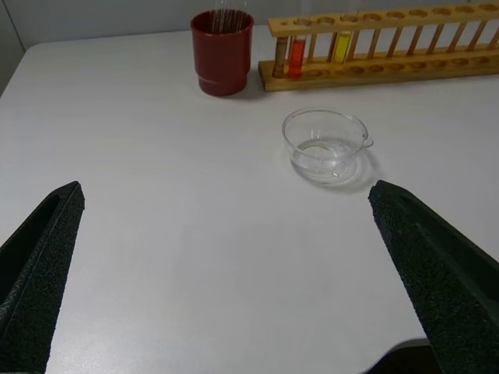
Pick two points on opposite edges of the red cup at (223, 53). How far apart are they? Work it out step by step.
Real size ~ 7.5 cm
Edge pixels: (193, 53), (250, 53)
Apparent size = 250 - 193 = 57 px
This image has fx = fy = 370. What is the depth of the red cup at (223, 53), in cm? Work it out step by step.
Distance from the camera = focal length * real size / apparent size = 370 * 7.5 / 57 = 48.7 cm
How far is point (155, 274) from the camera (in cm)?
33.1
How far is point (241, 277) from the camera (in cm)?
32.3
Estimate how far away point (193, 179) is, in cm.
40.6
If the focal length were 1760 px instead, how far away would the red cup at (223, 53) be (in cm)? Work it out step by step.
Distance from the camera = focal length * real size / apparent size = 1760 * 7.5 / 57 = 231.6 cm
